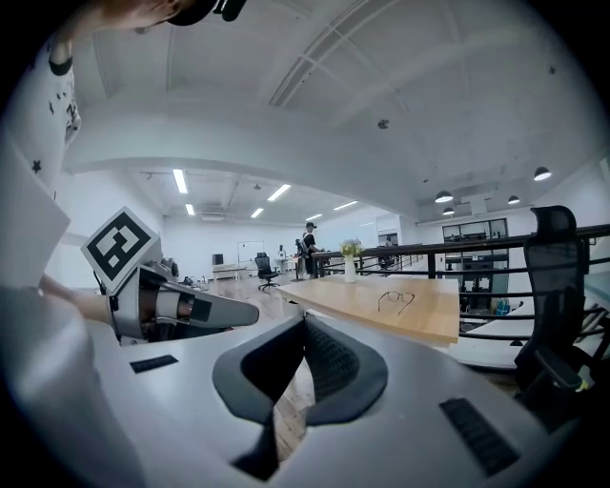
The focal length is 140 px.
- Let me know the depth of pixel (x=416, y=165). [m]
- 3.11 m
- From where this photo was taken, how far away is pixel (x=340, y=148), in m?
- 2.59 m
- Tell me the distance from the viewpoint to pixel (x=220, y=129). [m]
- 1.45 m
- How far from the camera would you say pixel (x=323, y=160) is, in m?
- 2.36 m
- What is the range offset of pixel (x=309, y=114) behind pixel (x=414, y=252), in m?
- 0.95 m
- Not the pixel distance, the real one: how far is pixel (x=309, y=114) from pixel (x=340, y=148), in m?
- 0.92 m
